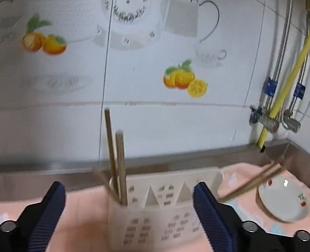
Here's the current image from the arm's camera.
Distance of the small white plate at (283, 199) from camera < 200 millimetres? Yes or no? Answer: no
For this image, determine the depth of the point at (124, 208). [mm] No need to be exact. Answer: 238 millimetres
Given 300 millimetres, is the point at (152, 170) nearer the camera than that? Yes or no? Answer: no
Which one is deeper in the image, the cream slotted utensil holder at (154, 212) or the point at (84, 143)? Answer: the point at (84, 143)
